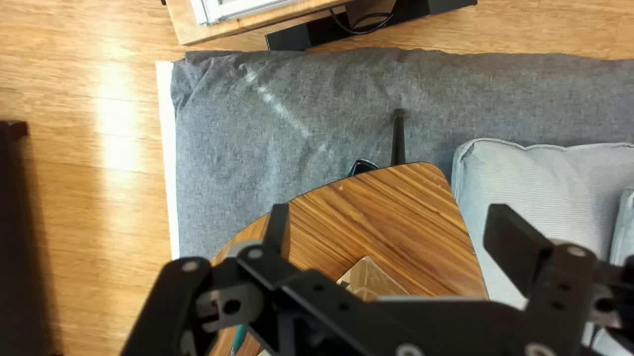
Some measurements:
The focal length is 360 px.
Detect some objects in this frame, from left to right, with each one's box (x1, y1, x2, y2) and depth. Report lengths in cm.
1. dark wooden furniture: [0, 122, 55, 355], 152.4 cm
2. gray mattress: [171, 48, 634, 258], 82.9 cm
3. black metal stand: [265, 0, 477, 50], 101.3 cm
4. brown cardboard box: [337, 256, 409, 301], 33.8 cm
5. black metal stand: [391, 109, 406, 166], 61.9 cm
6. light gray cushion: [452, 138, 634, 308], 62.6 cm

